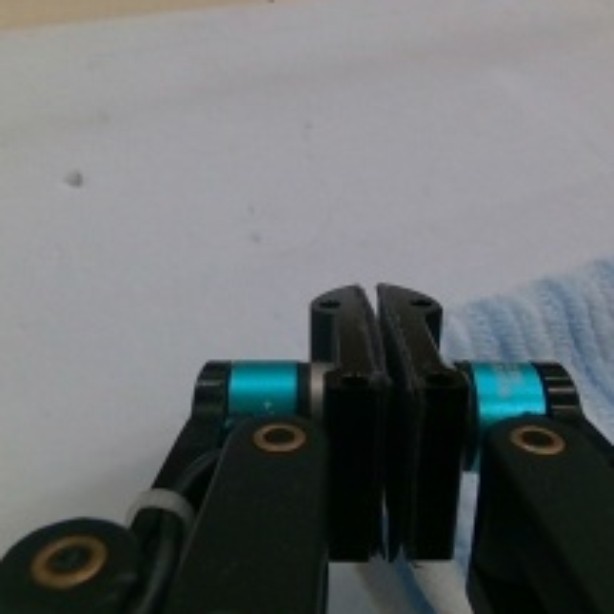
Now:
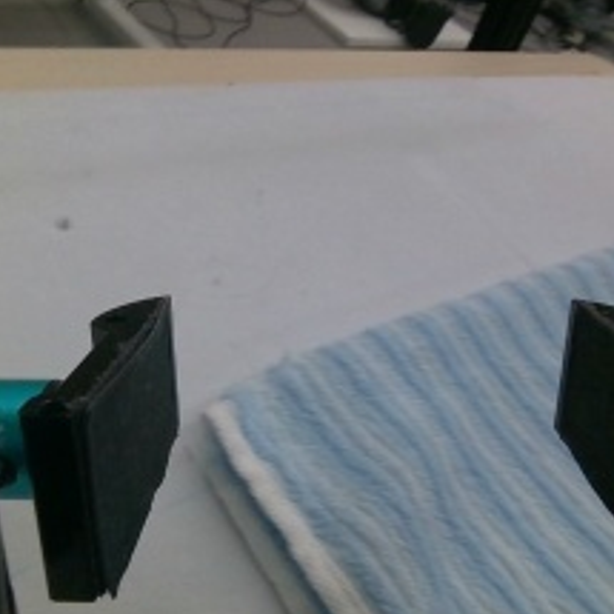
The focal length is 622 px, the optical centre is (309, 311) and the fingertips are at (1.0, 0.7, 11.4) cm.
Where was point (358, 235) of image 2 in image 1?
[428, 170]
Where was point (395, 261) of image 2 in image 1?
[475, 199]
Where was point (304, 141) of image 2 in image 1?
[358, 60]
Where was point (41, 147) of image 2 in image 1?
[52, 90]
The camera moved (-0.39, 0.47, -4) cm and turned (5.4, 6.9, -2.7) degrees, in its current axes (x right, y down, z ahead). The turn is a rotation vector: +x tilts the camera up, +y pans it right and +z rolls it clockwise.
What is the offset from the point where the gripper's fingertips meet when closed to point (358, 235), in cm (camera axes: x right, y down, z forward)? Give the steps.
Match in image 1: (428, 170)
Lens distortion: small
Without the rotation = (428, 170) rotated by (-5.4, -6.9, 2.7) degrees = (355, 236)
Disparity in x = 355 - 358 = -3 px, too small to triangulate
Estimated depth ~ 26.7 cm
Right of the camera = (x - centre x) * depth / focal length = (358 - 309) * 26.7 / 622 = 2.1 cm
Down from the camera = (y - centre y) * depth / focal length = (235 - 311) * 26.7 / 622 = -3.3 cm
Offset = (right, down, depth) - fingertips = (2.1, -3.3, 26.7) - (1.0, 0.7, 11.4) = (1.1, -4.0, 15.3) cm
Between the fingers? no
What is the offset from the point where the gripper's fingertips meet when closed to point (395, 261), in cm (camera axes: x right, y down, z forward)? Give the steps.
Match in image 1: (475, 199)
Lens distortion: small
Without the rotation = (475, 199) rotated by (-5.4, -6.9, 2.7) degrees = (399, 267)
Disparity in y = 267 - 261 = 6 px, too small to triangulate
Estimated depth ~ 26.1 cm
Right of the camera = (x - centre x) * depth / focal length = (395 - 309) * 26.1 / 622 = 3.6 cm
Down from the camera = (y - centre y) * depth / focal length = (261 - 311) * 26.1 / 622 = -2.1 cm
Offset = (right, down, depth) - fingertips = (3.6, -2.1, 26.1) - (1.0, 0.7, 11.4) = (2.6, -2.8, 14.7) cm
Between the fingers? no
